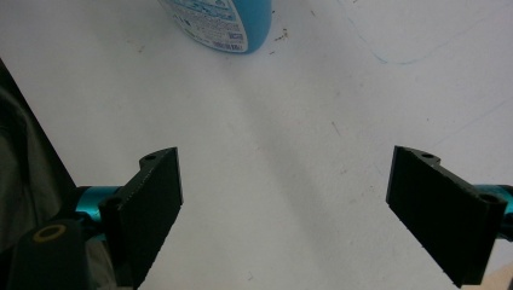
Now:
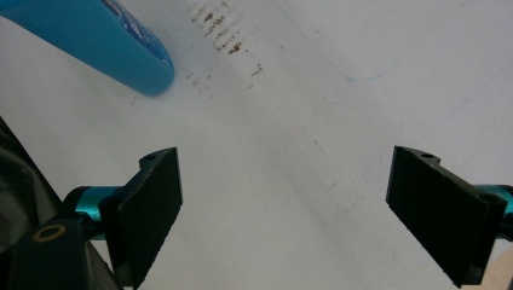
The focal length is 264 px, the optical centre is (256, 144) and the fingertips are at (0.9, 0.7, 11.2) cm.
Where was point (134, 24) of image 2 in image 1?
out of view
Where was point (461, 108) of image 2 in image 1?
[496, 109]
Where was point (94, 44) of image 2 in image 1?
out of view
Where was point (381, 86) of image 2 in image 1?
[414, 73]
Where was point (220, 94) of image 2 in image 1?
[238, 56]
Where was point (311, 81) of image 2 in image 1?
[339, 56]
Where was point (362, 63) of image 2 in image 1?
[398, 44]
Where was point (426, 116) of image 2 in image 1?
[456, 113]
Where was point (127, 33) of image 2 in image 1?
out of view
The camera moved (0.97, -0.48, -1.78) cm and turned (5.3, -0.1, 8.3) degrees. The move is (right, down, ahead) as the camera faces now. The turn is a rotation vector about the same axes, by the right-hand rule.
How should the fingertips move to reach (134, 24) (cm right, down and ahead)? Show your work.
Same point in image 1: out of view, so can't triangulate
Estimated depth ≈ 20.5 cm
Right of the camera = (x - centre x) * depth / focal length = (134 - 256) * 20.5 / 264 = -9.5 cm
Down from the camera = (y - centre y) * depth / focal length = (24 - 144) * 20.5 / 264 = -9.3 cm
Offset = (right, down, depth) - fingertips = (-9.5, -9.3, 20.5) - (0.9, 0.7, 11.2) = (-10.4, -10.0, 9.3) cm
If I closed now, would that point be between the fingertips? no
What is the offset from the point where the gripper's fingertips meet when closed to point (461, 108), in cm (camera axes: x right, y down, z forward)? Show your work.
Same point in image 1: (496, 109)
Lens distortion: small
Without the rotation = (496, 109) rotated by (-5.3, 0.1, -8.3) degrees = (488, 100)
Disparity in x = 488 - 461 = 27 px
Pixels from centre = 488 - 256 = 232 px
Depth = (focal length * move right - pixels from centre * move ahead) / disparity = (264 * 0.97 - 232 * (-1.78)) / 27 = (256.08 - (-412.96)) / 27 = 669.04 / 27 = 24.8 cm
Right of the camera ≈ 19.5 cm
Down from the camera ≈ -3.5 cm
Offset = (right, down, depth) - fingertips = (19.5, -3.5, 24.8) - (0.9, 0.7, 11.2) = (18.6, -4.2, 13.6) cm
If I closed now, would that point be between the fingertips? no
